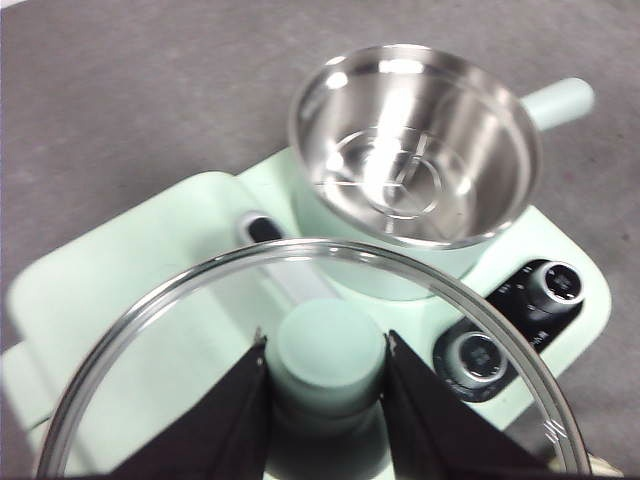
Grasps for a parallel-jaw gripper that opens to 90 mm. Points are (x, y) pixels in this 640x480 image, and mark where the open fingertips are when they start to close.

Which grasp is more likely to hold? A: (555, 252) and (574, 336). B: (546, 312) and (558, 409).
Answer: A

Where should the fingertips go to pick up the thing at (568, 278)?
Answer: [[521, 269], [584, 309]]

